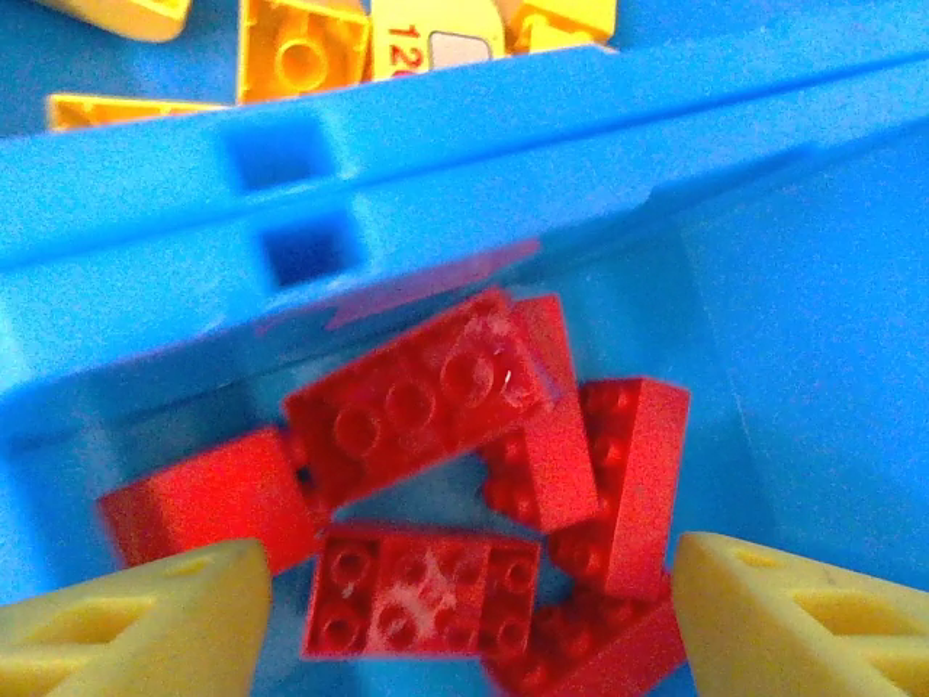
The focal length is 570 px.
Measured at the fingertips, my distance to the red lego at [614, 551] is 0.08 m.
Measured at the fingertips, my distance to the bright blue three-compartment plastic bin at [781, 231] is 0.15 m.
